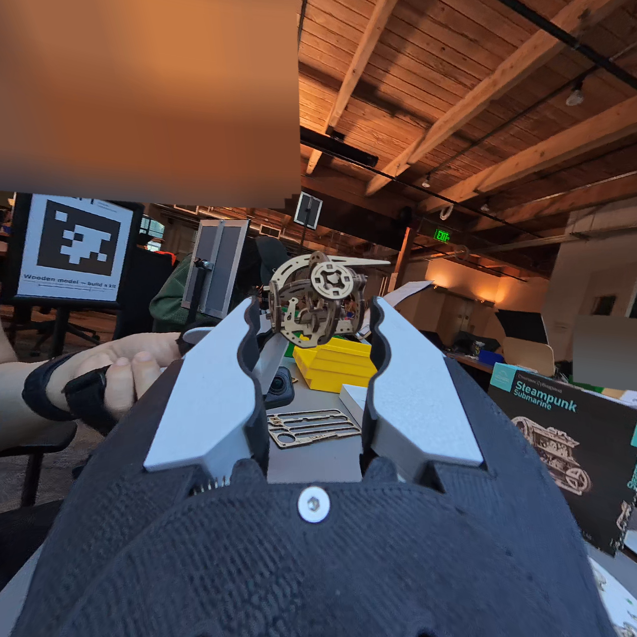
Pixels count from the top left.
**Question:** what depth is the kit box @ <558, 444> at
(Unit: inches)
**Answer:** 14.3 inches

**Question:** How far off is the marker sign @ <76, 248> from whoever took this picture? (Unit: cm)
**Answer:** 65.8 centimetres

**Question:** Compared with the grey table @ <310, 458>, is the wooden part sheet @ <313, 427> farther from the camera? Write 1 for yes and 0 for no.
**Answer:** 1

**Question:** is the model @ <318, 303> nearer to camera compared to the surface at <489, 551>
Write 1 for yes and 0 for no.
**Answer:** 0

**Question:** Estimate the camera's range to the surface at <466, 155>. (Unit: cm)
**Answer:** 382.9 centimetres

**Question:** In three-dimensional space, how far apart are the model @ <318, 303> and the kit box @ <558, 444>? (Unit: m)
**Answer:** 0.428 metres

